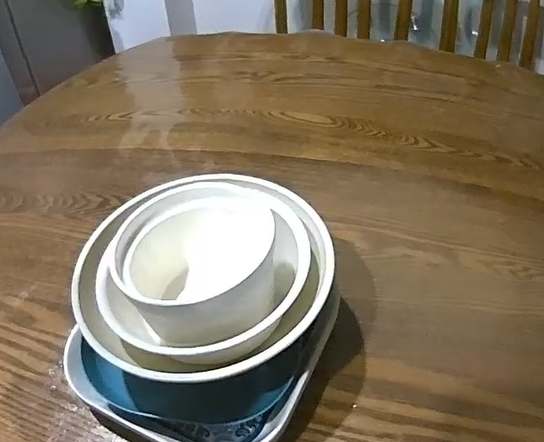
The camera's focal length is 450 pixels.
hey which is further back, the surface at 214,41 or the surface at 338,348
Answer in a sentence.
=> The more distant is the surface at 214,41.
Distance from camera to the worktop seen at 447,269: does it exceed 550 mm? Return a boolean.
=> False
Which of the surface at 44,247 or the surface at 248,57 is the shorter distance from the camera? Answer in a sentence.
=> The surface at 44,247 is nearer the lens.
Is the surface at 47,149 in front of the surface at 71,188, as seen from the camera? Return a boolean.
=> False
how far away is the surface at 99,135 from the camera in this shot
In mm, please. No need to be exact. Answer in a sentence.
=> The surface at 99,135 sits about 474 mm away.
